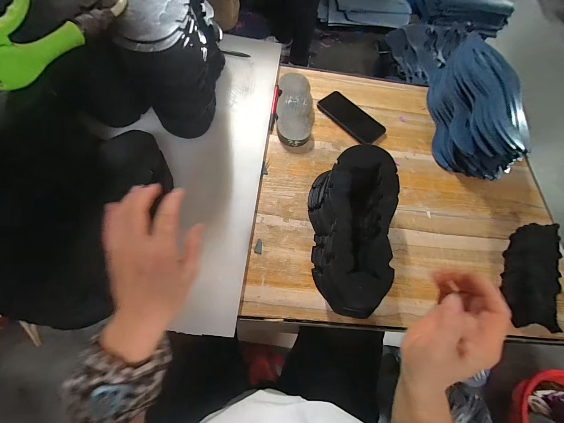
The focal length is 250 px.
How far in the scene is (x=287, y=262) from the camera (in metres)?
0.429

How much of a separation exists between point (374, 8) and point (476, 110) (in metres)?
1.633

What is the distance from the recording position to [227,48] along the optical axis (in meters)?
0.613

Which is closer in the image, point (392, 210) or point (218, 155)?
point (392, 210)

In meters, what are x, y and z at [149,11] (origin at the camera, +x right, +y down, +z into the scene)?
(-0.185, -0.278, 0.345)

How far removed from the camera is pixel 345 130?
1.884 feet

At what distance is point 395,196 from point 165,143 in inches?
16.59

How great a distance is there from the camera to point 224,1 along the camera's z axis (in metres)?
1.345

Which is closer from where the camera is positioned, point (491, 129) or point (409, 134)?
point (491, 129)

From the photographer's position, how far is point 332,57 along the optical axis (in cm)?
179.1

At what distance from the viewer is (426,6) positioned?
5.956 ft

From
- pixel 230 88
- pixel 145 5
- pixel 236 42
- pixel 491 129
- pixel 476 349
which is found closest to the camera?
pixel 476 349

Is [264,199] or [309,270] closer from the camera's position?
[309,270]

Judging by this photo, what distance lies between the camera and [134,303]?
0.243 m

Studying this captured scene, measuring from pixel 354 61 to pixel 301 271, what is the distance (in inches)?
72.88

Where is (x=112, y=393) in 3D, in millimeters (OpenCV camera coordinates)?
(-153, 164, 224)

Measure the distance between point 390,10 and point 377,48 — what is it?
259 mm

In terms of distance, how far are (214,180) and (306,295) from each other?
26.4 cm

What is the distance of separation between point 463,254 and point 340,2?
180.9 cm

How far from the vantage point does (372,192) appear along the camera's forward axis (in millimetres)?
392

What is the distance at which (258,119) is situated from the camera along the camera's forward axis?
0.544 metres

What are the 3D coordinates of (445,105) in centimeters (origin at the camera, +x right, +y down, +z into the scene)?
(38.7, -25.0, 58.9)

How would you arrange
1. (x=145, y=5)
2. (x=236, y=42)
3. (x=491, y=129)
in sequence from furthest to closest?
(x=236, y=42), (x=491, y=129), (x=145, y=5)
